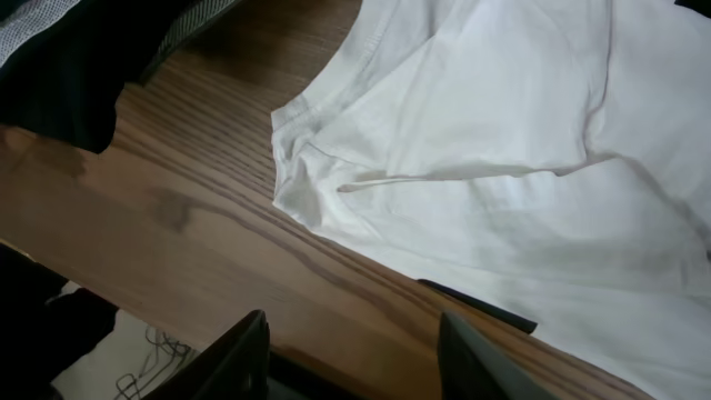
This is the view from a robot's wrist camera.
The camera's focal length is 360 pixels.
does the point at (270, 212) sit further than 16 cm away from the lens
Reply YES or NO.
YES
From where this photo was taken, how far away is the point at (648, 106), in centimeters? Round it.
19
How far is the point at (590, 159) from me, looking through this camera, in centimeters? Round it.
21
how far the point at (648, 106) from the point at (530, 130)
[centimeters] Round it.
6
